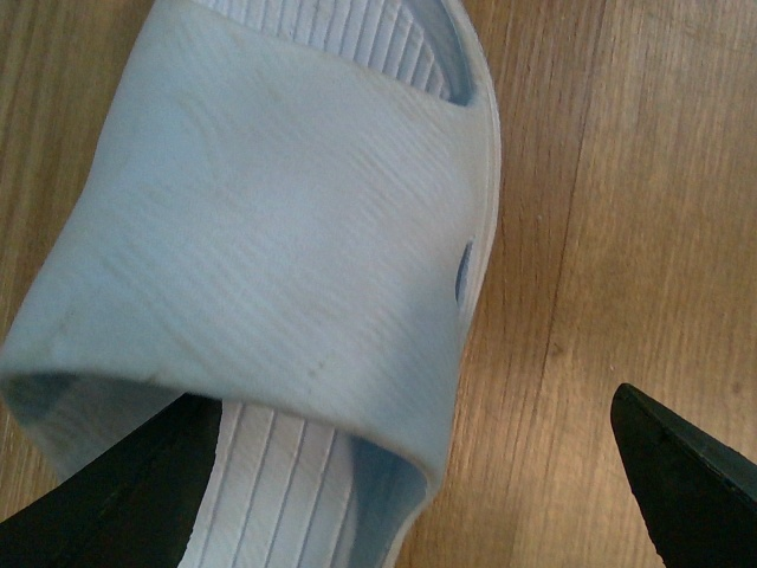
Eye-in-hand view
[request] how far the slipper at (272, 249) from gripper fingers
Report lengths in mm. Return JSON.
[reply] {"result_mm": 44}
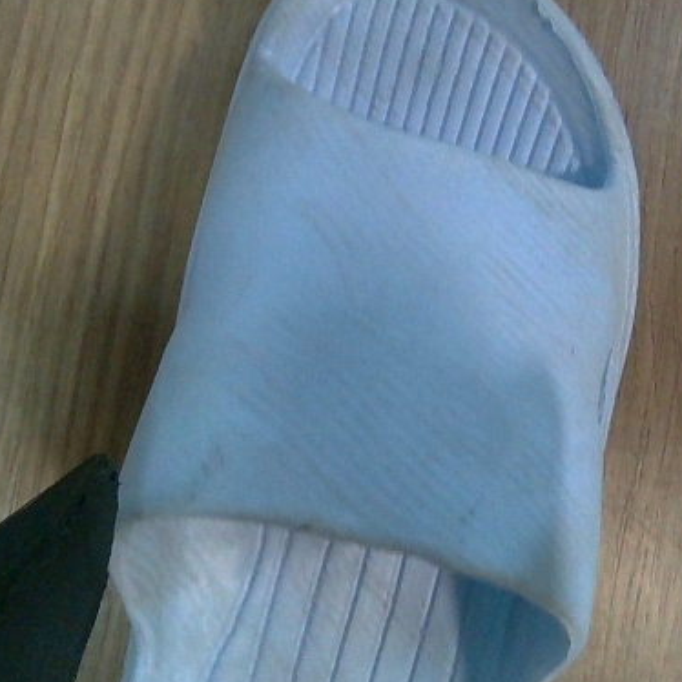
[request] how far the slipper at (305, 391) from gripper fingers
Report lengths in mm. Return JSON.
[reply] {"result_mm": 26}
